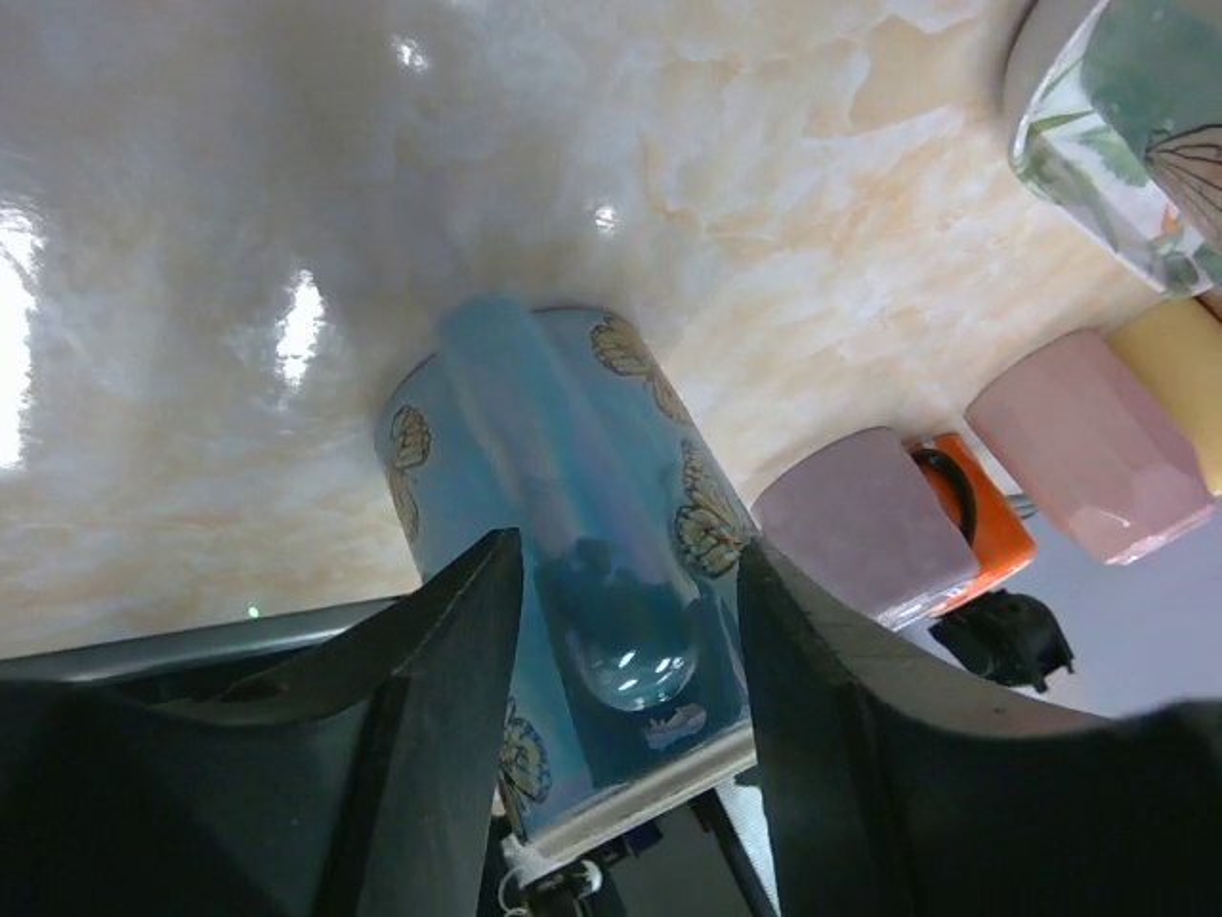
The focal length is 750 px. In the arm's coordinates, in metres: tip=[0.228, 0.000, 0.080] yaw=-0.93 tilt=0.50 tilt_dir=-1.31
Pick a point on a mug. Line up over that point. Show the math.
Mug: at (541, 425)
Where the gripper would land: (625, 555)
Gap right in the image ≈ -0.003 m
Gap up in the image ≈ 0.002 m
Image right, in the arm's axes = (cos(yaw), sin(yaw)) = (cos(-0.93), sin(-0.93)) = (0.598, -0.802)
Image up, in the arm's axes = (-sin(yaw), cos(yaw)) = (0.802, 0.598)
Move = gap right × image right + gap up × image up = -0.003 × (0.598, -0.802) + 0.002 × (0.802, 0.598) = (0.000, 0.004) m
New position = tip + move = (0.228, 0.000) + (0.000, 0.004) = (0.228, 0.004) m
Distance to move = √(0.000² + 0.004²) = 0.004 m
Already lined up (within 0.02 m)? 0.004 < 0.02, so yes
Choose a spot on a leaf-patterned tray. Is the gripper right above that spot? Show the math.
Leaf-patterned tray: at (1066, 153)
Where the gripper would land: (625, 555)
Gap right in the image ≈ 0.187 m
Gap up in the image ≈ -0.017 m (as if seen from straight overhead; perspective puts the point's pixel above the landing spot)
Image right, in the arm's axes = (cos(yaw), sin(yaw)) = (cos(-0.93), sin(-0.93)) = (0.598, -0.802)
Image up, in the arm's axes = (-sin(yaw), cos(yaw)) = (0.802, 0.598)
Move = gap right × image right + gap up × image up = 0.187 × (0.598, -0.802) + (-0.017) × (0.802, 0.598) = (0.098, -0.160) m
New position = tip + move = (0.228, 0.000) + (0.098, -0.160) = (0.326, -0.160) m
Distance to move = √(0.098² + (-0.160)²) = 0.188 m
Lined up (within 0.02 m)? 0.188 ≥ 0.02, so no
